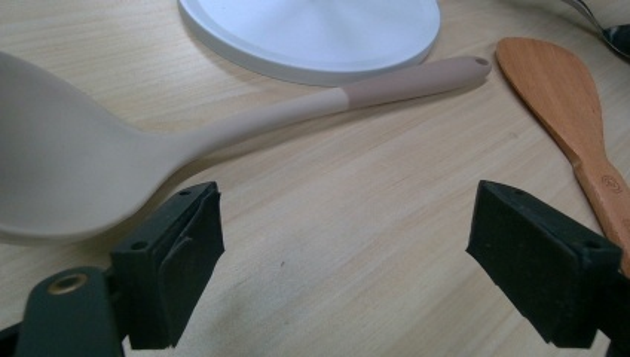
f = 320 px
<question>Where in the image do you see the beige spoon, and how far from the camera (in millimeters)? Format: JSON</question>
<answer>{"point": [89, 162], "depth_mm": 152}</answer>
